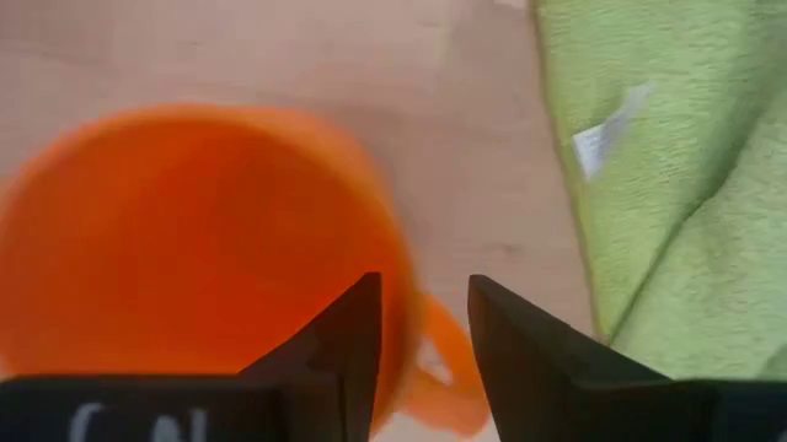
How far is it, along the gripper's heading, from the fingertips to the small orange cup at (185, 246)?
3.4 centimeters
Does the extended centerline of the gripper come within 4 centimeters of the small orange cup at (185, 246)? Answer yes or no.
No
